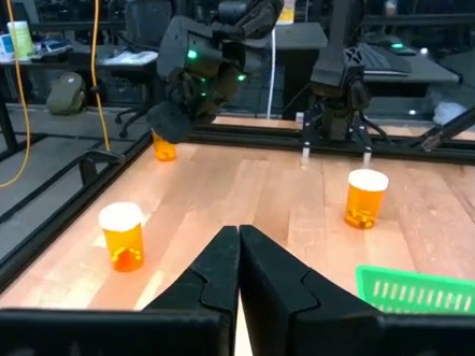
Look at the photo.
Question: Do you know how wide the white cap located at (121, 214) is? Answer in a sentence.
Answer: The estimated width of the white cap located at (121, 214) is 0.046 meters.

